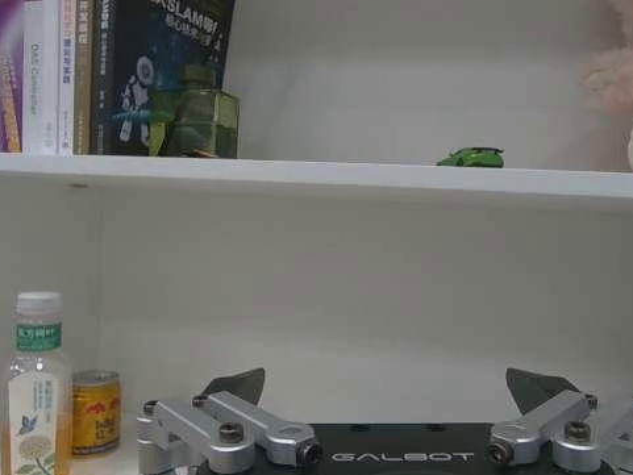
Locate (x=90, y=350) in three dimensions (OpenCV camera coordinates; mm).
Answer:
(-327, 165, 771)

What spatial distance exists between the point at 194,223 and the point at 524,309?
0.451m

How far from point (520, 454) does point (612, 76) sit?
17.71 inches

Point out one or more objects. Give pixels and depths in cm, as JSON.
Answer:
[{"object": "green-capped bottle", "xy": [36, 391], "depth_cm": 53.5}, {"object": "tiny green toy car", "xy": [470, 155], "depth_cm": 43.3}]

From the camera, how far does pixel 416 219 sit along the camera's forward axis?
0.642m

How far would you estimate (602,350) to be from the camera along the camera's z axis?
578 mm

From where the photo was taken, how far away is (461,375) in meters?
0.627

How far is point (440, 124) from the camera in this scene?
632 mm

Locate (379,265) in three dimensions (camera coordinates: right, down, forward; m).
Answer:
(0.081, 0.035, 0.656)

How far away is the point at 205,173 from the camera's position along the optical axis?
46.4 cm

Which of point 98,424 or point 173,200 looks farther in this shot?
point 173,200

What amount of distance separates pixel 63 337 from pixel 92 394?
0.137 meters

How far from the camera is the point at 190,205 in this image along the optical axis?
0.735 metres

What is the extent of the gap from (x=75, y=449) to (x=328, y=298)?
1.135 ft

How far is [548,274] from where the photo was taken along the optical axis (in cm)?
59.5

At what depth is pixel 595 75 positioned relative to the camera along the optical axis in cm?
46.4

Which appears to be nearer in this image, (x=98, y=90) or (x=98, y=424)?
(x=98, y=90)
